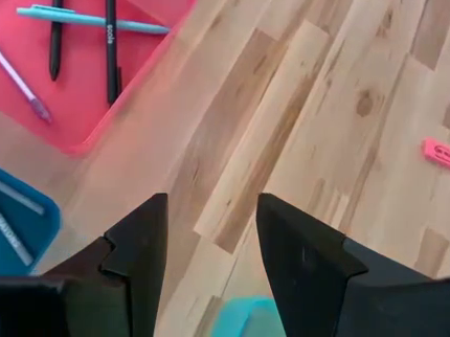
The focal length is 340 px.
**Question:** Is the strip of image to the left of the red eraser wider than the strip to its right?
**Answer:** yes

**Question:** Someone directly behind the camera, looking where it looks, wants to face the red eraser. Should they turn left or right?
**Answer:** right

